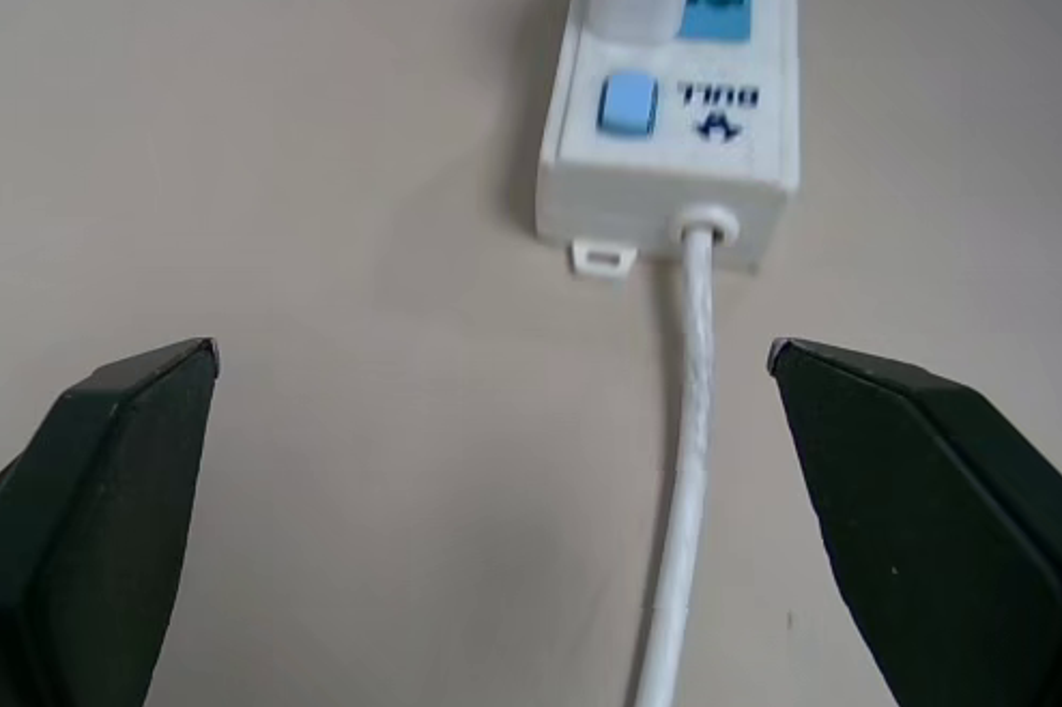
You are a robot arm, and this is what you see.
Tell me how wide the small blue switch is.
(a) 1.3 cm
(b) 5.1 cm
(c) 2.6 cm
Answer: a
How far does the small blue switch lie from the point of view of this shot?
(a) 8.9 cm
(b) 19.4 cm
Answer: b
